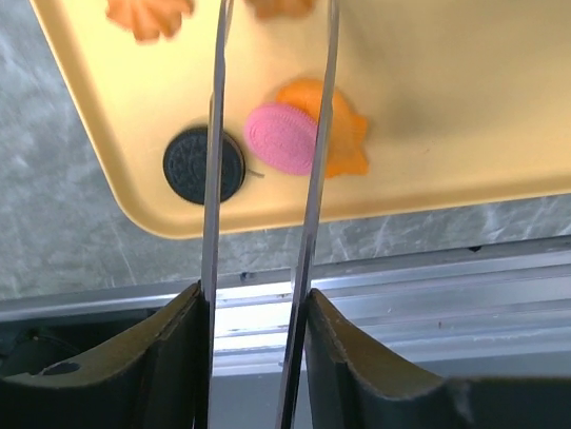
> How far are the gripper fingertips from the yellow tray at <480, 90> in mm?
approx. 158 mm
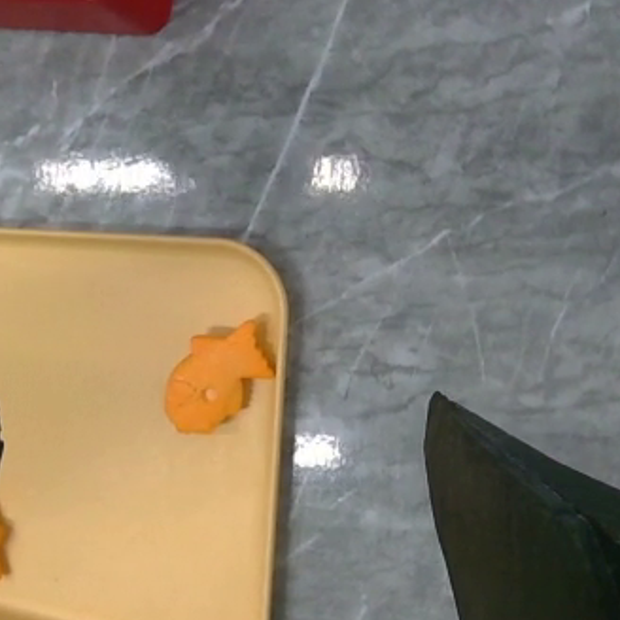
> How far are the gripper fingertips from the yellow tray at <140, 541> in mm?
approx. 259 mm
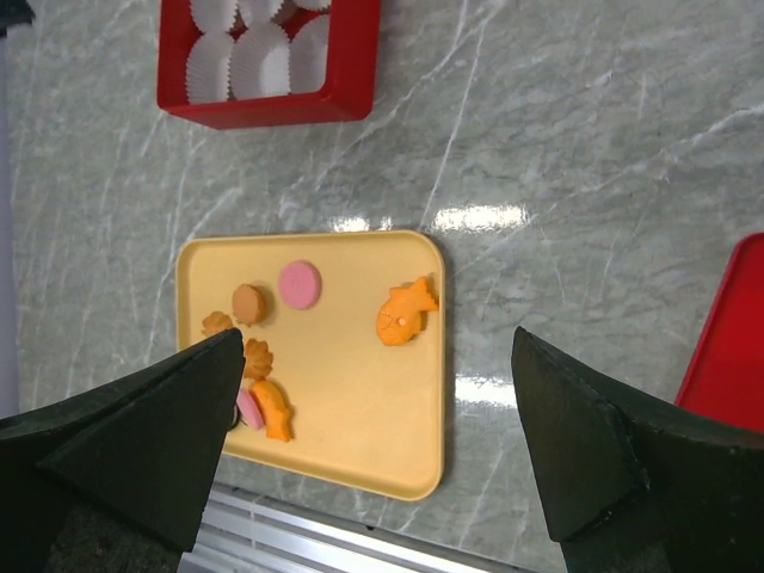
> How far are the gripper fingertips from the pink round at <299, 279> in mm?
approx. 294 mm
